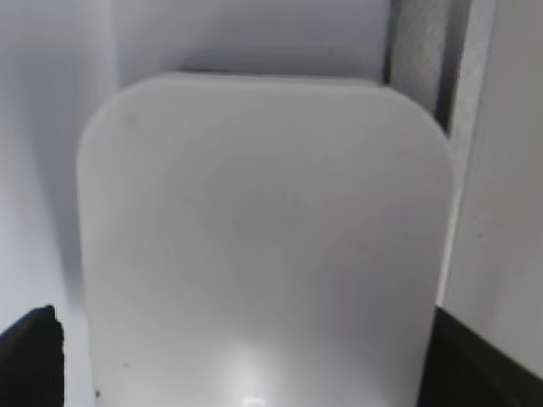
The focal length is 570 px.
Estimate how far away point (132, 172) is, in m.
0.093
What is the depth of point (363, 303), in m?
0.098
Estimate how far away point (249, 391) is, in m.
0.107
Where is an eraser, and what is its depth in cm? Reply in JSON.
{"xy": [262, 281], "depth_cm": 9.8}
